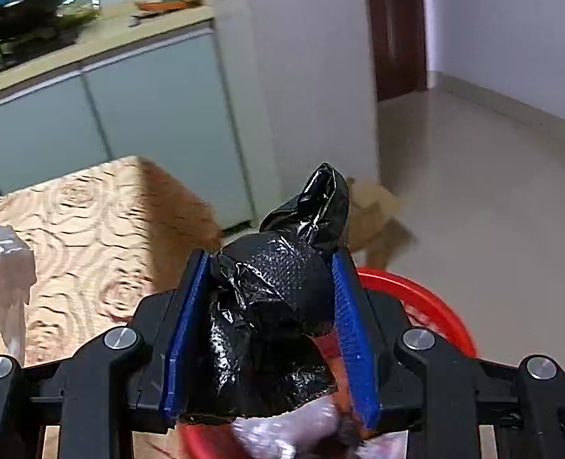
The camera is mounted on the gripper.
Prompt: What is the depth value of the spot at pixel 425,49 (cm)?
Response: 213.1 centimetres

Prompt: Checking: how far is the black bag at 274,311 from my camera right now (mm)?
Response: 107 millimetres

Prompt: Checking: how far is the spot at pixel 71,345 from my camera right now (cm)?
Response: 30.5 centimetres

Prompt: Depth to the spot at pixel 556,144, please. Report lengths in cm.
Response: 157.7 centimetres

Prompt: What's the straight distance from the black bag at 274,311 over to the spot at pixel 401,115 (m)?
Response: 2.085 metres

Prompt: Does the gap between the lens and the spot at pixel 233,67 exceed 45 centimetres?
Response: Yes

